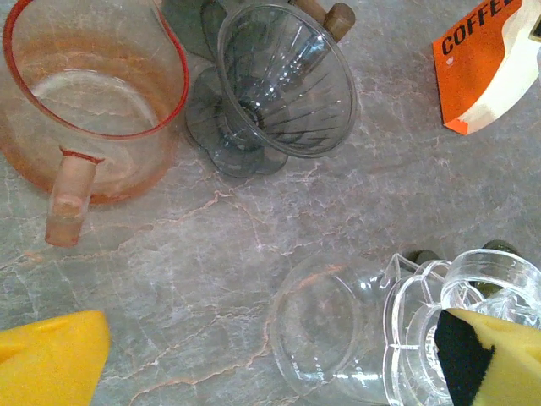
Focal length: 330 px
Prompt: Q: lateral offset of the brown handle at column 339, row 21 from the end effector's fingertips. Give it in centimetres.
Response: right by 4.6

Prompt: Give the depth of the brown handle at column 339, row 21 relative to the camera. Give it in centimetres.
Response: 22.9

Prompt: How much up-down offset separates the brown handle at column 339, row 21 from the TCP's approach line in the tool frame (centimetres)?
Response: up by 8.6

